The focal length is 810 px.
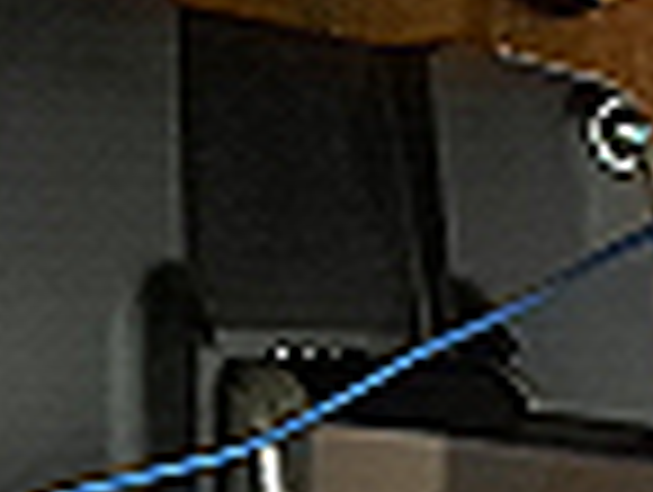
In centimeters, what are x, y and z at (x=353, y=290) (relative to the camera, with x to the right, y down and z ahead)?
(1.7, 3.0, 54.3)

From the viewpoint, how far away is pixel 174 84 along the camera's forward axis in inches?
18.91

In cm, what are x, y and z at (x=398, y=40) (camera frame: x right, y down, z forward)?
(8.1, -23.6, 94.1)

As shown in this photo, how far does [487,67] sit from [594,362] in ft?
0.767

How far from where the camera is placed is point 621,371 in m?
0.623

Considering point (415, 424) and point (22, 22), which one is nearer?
point (415, 424)

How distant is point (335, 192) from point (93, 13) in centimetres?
19.6

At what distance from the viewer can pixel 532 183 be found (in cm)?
61.7

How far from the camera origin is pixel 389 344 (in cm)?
54.3

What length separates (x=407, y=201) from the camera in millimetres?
581

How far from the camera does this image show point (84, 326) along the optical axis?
420 millimetres

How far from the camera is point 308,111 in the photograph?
1.879ft

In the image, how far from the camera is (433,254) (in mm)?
565

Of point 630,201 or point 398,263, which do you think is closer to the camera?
point 398,263

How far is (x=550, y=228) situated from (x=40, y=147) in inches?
14.59

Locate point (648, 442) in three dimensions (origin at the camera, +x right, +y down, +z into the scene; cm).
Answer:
(10.3, 6.3, 26.6)

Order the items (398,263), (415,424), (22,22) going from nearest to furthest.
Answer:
(415,424) < (22,22) < (398,263)

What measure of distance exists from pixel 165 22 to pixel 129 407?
23.0 centimetres

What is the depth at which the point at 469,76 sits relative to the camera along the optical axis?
612 mm

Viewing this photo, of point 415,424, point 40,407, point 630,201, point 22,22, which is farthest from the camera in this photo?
point 630,201

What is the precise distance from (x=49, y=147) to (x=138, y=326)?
0.111 m

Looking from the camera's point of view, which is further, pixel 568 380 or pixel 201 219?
pixel 568 380

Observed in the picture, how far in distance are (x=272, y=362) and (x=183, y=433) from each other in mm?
58
